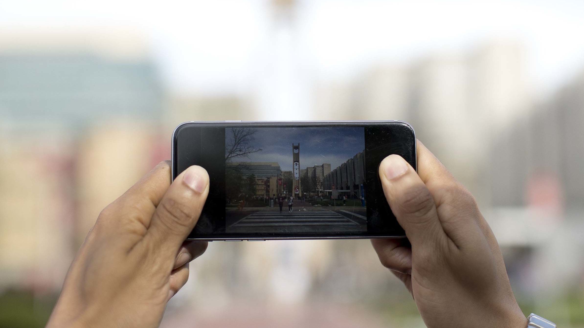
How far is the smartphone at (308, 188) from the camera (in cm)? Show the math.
Edges: (171, 169), (416, 169)
Physical span parallel to the image plane ≈ 14.5 cm
Span in the image = 416 - 171 = 245 px
Focal length ≈ 660 px
Depth = focal length × physical span / span in the image = 660 × 14.5 / 245 = 39.1 cm
